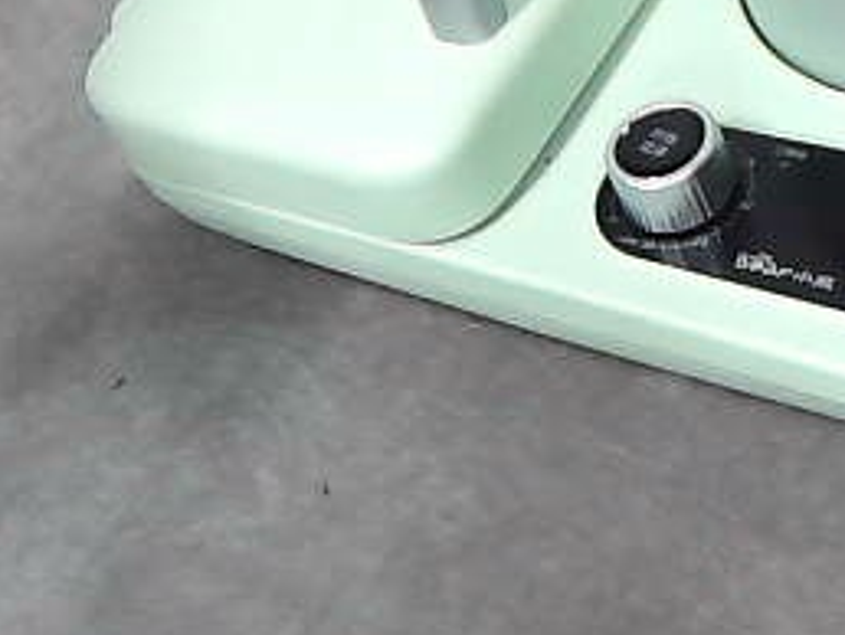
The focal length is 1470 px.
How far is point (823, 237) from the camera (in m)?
0.40
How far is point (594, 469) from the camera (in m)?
0.45
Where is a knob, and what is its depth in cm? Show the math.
Location: (669, 162)
Endpoints: (642, 111), (701, 228)
Span in the image = sqrt((701 - 642)^2 + (228 - 111)^2) = 131 px
True span ≈ 3.8 cm
Distance from the camera = focal length * true span / span in the image = 1470 * 3.8 / 131 = 42.6 cm
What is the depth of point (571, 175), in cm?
44.2
